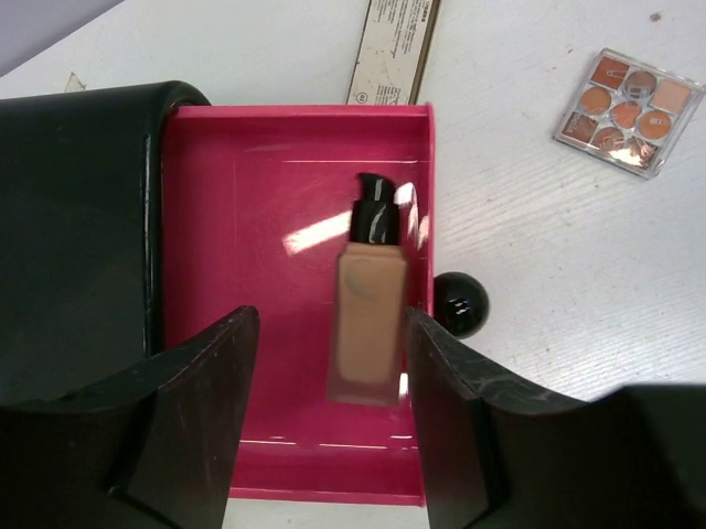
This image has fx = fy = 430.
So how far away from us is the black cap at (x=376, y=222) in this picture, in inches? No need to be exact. About 7 inches.
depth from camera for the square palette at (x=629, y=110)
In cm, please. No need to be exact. About 29 centimeters.
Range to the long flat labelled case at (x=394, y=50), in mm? About 319 millimeters.
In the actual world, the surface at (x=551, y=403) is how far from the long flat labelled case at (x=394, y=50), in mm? About 311 millimeters.
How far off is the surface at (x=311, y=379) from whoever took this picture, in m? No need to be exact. About 0.22 meters.
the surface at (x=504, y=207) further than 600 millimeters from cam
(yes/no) No.
